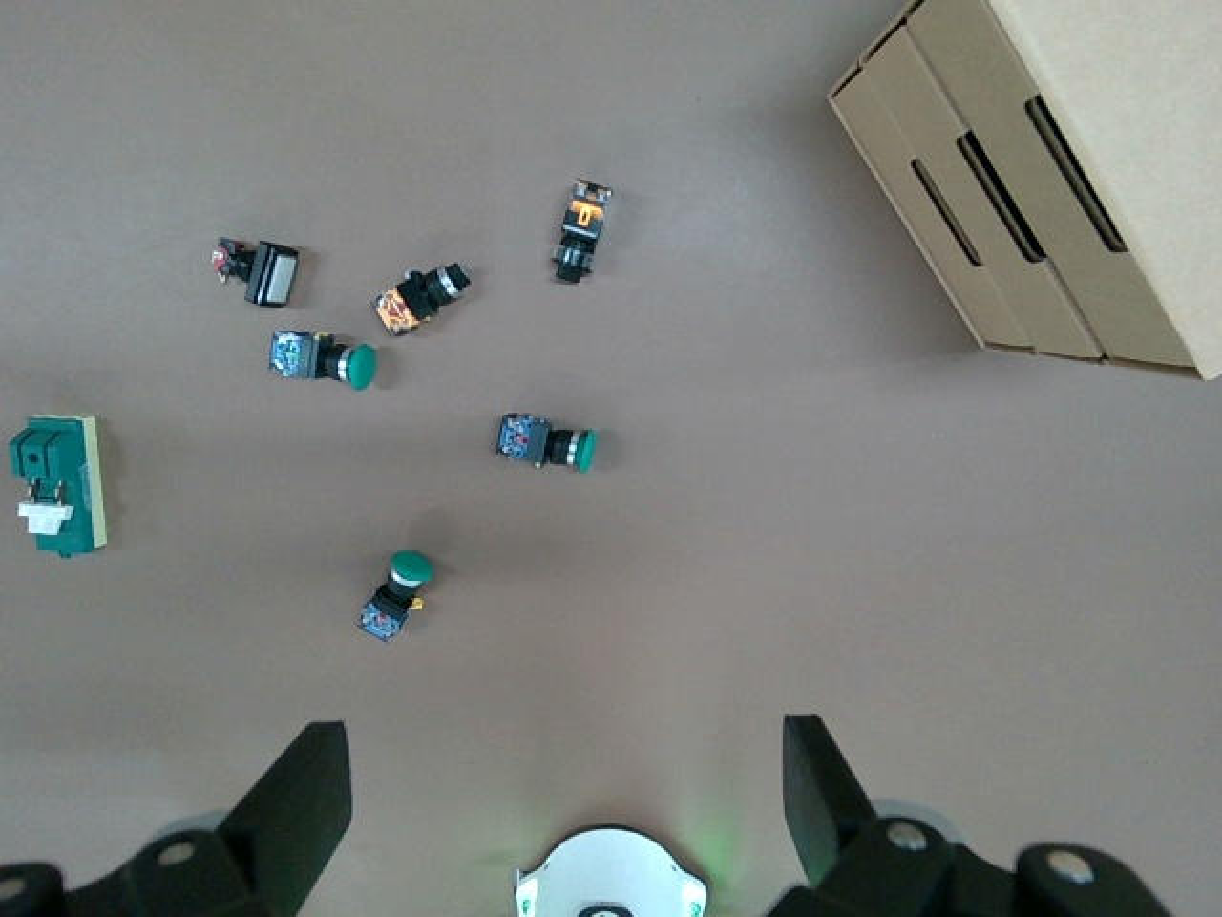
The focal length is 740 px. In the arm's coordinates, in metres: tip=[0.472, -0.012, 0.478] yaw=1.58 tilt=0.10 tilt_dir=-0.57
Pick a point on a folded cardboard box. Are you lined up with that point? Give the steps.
Folded cardboard box: at (1041, 172)
Spot straight below the gripper: (628, 418)
Offset right in the image ≈ 0.224 m
Offset up in the image ≈ 0.159 m
Image right, in the arm's axes = (cos(yaw), sin(yaw)) = (cos(1.58), sin(1.58)) = (-0.009, 1.000)
Image up, in the arm's axes = (-sin(yaw), cos(yaw)) = (-1.000, -0.009)
Move = offset right * image right + offset up * image up = 0.224 * (-0.009, 1.000) + 0.159 * (-1.000, -0.009) = (-0.161, 0.223) m
New position = tip + move = (0.472, -0.012) + (-0.161, 0.223) = (0.311, 0.211) m
Length of the move = sqrt((-0.161)^2 + 0.223^2) = 0.275 m
Lined up (within 0.02 m)? 0.275 >= 0.02, so no
